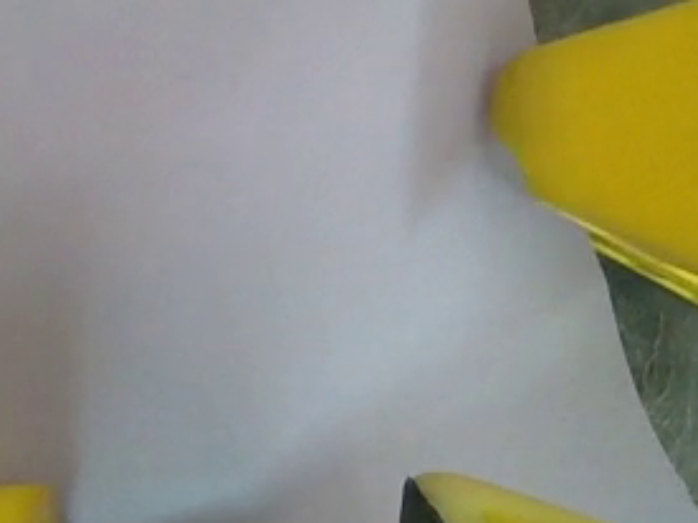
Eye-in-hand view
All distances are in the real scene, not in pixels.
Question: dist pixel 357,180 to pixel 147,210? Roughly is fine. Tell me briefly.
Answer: Best guess: 3 cm.

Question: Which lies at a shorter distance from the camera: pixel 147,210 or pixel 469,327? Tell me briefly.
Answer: Pixel 147,210, it seems.

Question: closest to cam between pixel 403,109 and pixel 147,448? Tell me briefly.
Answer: Pixel 147,448 is the nearer one.

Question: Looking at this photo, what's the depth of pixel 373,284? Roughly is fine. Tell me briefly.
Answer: Roughly 12 cm.

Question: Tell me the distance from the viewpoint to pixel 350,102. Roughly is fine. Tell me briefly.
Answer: Looks like 12 cm.

